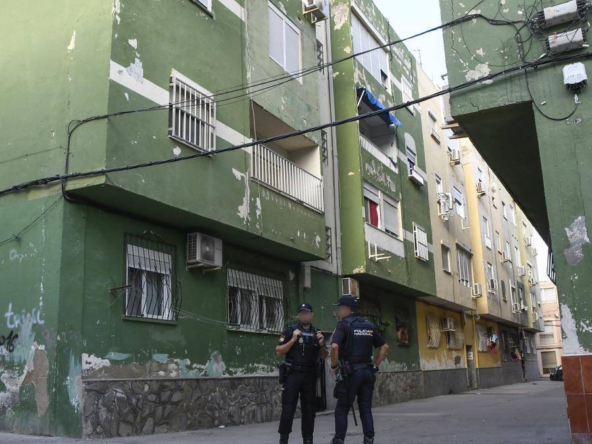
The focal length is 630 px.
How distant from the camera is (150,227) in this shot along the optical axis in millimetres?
11016

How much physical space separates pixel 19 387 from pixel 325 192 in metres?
9.14

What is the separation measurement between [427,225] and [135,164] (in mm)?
13995

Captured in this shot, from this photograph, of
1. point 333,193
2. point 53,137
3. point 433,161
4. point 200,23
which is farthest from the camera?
point 433,161

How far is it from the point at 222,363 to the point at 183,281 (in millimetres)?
1778

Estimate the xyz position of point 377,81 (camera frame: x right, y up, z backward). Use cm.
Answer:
(263, 449, -2011)

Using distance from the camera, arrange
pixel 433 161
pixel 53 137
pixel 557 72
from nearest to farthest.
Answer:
pixel 557 72 < pixel 53 137 < pixel 433 161

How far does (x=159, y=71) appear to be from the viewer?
423 inches

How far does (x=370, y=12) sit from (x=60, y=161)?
1357cm

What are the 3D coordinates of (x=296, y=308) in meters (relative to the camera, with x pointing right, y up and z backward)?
(0.01, -1.99, -14.51)

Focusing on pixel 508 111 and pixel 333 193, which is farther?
pixel 333 193

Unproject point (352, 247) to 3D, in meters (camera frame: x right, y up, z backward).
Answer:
(1.52, -0.68, -16.71)

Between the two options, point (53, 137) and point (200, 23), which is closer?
point (53, 137)

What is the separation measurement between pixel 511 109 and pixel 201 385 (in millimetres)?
6958

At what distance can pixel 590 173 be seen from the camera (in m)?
7.23

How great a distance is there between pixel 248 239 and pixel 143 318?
290 centimetres

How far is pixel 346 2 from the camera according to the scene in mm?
18569

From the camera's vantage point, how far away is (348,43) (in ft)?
59.3

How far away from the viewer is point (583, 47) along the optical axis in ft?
24.9

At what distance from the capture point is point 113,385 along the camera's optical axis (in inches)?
373

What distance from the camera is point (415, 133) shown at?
898 inches

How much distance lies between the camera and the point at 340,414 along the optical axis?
6923mm

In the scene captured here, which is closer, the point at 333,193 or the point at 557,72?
the point at 557,72
